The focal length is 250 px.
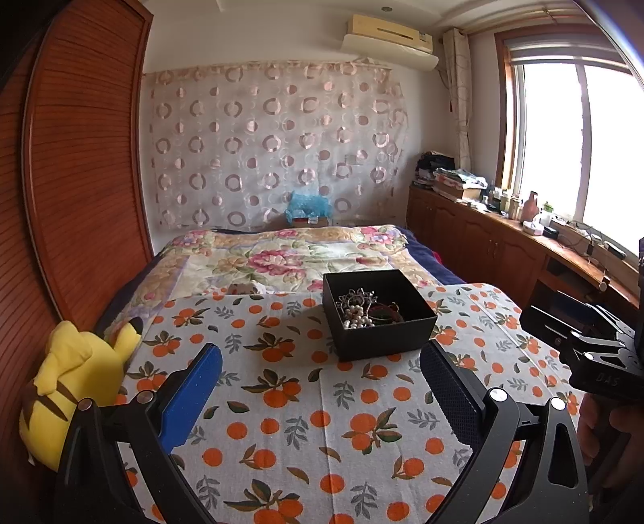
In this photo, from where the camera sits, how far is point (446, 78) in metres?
1.604

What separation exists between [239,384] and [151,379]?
122 millimetres

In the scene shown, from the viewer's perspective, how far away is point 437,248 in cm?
190.4

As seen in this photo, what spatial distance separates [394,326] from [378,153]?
2076 mm

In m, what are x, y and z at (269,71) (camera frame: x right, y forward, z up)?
(-0.429, 1.486, 1.654)

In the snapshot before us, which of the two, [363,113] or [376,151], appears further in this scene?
[376,151]

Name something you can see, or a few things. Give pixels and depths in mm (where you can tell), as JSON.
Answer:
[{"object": "wardrobe", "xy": [80, 161]}, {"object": "cloth", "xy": [306, 407], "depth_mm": 239}, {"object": "jewelry", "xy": [362, 308], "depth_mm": 336}]

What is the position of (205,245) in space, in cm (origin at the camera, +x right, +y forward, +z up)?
(-63.5, 125.1, 15.7)

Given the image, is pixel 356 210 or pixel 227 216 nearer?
pixel 227 216

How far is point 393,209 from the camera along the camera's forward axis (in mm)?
2254

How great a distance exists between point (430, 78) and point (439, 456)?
8.897 feet

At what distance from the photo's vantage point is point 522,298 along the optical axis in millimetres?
1084

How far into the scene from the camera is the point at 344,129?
6.071ft

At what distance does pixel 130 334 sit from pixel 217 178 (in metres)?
1.689

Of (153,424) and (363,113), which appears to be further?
(363,113)

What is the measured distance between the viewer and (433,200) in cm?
187.7

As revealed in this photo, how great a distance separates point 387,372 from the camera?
283 millimetres

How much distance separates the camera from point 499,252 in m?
1.249
